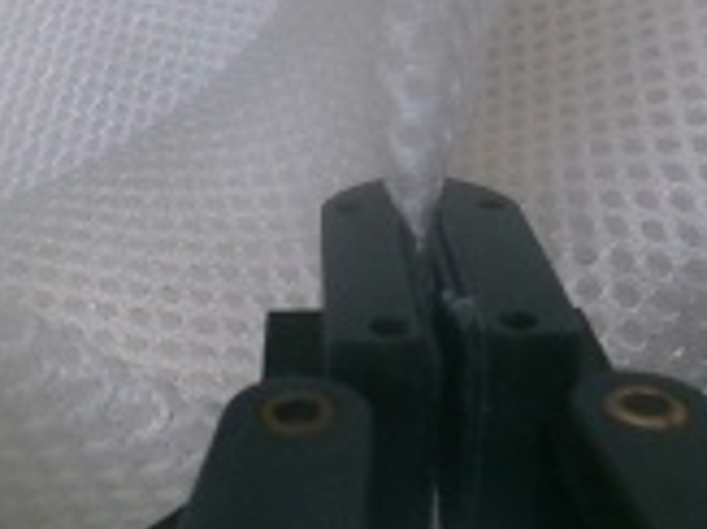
Operator: Say the depth of the spot at <470, 375>. In centimetres, please.
Robot: 8.0
Operator: Say the depth of the spot at <184, 236>. In centimetres, please.
Robot: 16.5
Operator: Say the depth of the spot at <544, 36>. In centimetres, please.
Robot: 14.5
Operator: Say the depth of the spot at <292, 292>. In centimetres, please.
Robot: 14.1
Operator: Say the depth of the spot at <301, 249>. In centimetres, please.
Robot: 14.9
Operator: Say the depth of the spot at <392, 392>. In centimetres, please.
Robot: 7.8
Operator: Checking: how far is the spot at <461, 370> from my camera right now, in centimetres?
Robot: 8.1
